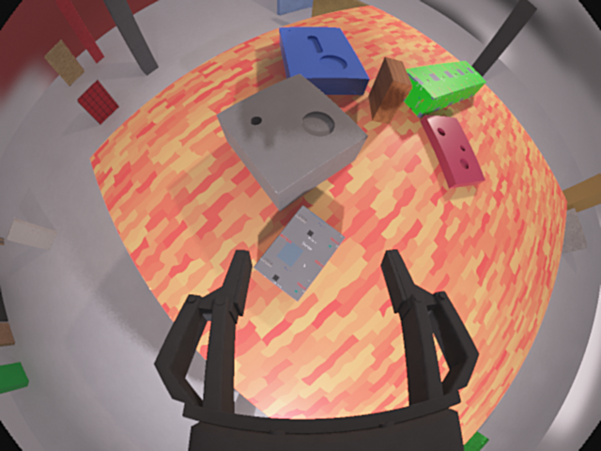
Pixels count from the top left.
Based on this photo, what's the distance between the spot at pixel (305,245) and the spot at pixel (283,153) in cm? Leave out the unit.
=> 9.5
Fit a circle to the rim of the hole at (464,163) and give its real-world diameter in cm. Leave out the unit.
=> 2.0
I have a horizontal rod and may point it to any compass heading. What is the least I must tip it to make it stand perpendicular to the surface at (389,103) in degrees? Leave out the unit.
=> 0
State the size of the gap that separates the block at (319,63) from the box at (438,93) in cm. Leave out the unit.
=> 6.2
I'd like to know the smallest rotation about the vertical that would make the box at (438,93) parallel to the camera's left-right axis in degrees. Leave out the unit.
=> 32
